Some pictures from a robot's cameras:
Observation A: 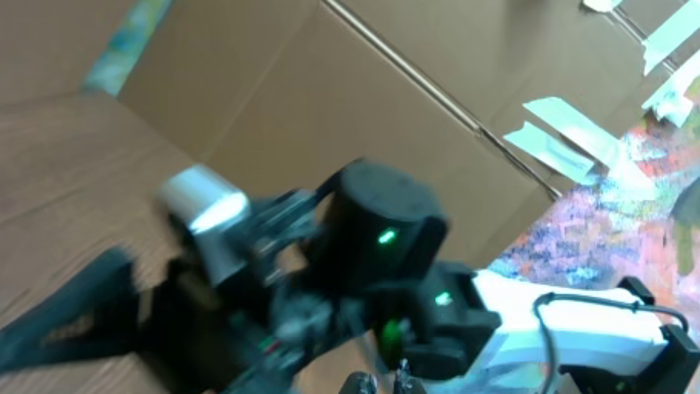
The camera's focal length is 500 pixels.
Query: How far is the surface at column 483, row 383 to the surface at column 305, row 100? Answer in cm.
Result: 77.3 cm
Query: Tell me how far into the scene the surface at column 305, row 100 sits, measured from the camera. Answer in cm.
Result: 99.3 cm
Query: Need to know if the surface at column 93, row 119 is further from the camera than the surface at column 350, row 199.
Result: Yes
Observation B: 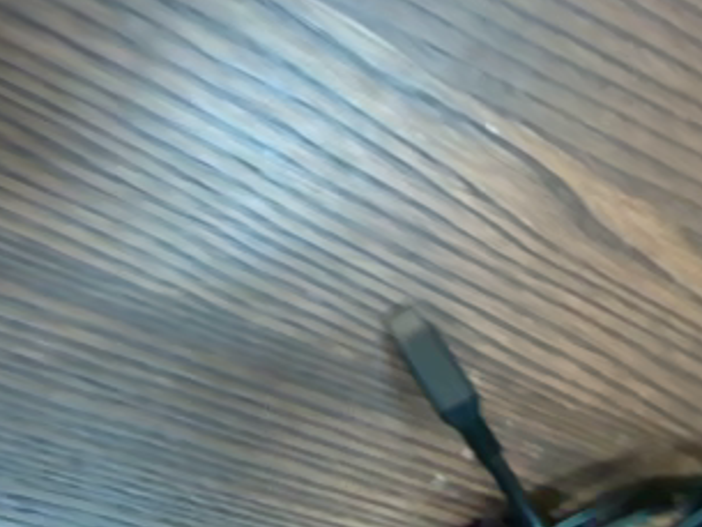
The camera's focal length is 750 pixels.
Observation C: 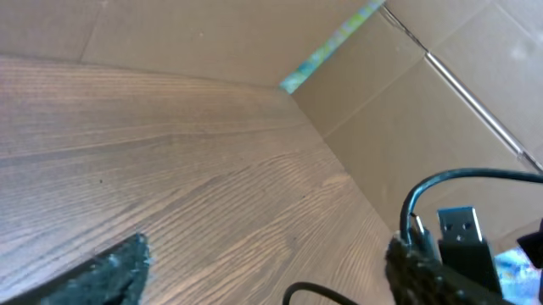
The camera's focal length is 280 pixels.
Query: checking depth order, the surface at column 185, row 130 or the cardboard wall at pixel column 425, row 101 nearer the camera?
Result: The surface at column 185, row 130
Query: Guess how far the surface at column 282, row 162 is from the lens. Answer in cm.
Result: 70.3 cm
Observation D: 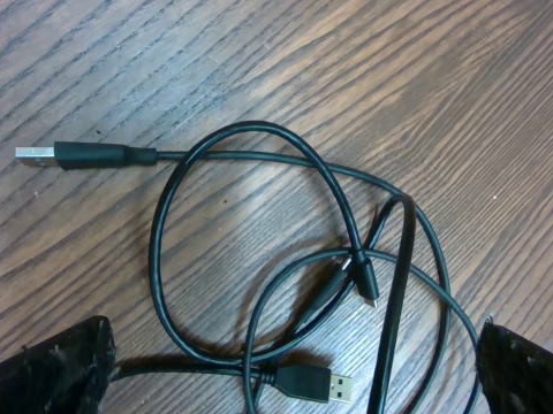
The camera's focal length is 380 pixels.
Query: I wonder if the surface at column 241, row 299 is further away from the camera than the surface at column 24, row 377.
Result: Yes
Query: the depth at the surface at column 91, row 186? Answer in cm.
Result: 16.5 cm
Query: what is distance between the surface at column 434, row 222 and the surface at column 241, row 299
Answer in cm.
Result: 11.7 cm
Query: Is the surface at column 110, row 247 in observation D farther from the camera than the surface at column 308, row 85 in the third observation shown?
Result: No
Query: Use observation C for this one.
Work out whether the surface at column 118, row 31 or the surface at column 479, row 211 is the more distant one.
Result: The surface at column 479, row 211
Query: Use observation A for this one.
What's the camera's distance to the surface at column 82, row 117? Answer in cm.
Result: 93.1 cm
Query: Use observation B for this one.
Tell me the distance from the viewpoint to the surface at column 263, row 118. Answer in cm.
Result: 17.1 cm
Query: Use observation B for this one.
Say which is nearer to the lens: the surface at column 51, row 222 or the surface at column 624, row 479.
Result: The surface at column 51, row 222
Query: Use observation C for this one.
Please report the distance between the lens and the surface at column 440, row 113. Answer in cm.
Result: 82.8 cm
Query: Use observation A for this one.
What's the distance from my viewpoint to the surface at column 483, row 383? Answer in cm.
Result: 116.0 cm
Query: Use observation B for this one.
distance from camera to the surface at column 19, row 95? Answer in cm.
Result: 15.5 cm
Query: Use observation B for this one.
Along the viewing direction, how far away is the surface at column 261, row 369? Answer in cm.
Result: 18.0 cm
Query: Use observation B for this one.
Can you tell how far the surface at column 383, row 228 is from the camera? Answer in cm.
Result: 18.4 cm
